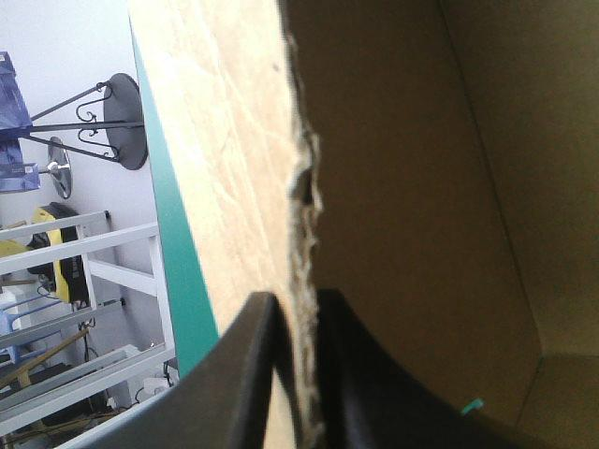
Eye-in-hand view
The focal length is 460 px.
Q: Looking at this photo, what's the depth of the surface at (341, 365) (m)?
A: 0.083m
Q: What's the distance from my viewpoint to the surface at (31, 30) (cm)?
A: 332.1cm
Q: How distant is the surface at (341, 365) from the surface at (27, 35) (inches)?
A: 159.5in
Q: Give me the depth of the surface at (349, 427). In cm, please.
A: 6.8cm
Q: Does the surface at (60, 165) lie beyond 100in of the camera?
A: yes
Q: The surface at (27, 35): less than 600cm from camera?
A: yes
